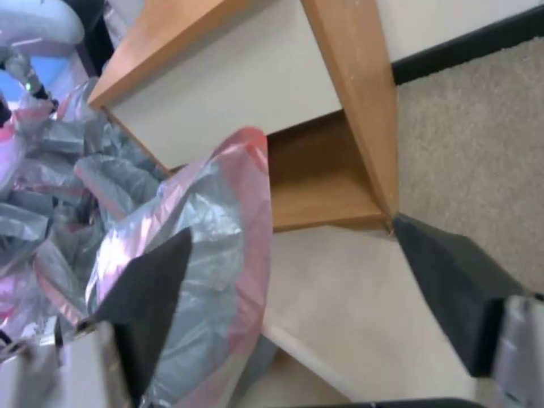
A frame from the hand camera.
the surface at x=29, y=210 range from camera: 82.5 cm
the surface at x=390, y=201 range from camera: 51.7 cm
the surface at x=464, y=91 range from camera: 58.8 cm
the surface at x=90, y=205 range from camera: 89.5 cm
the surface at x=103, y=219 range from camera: 84.0 cm
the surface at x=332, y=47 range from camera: 32.5 cm
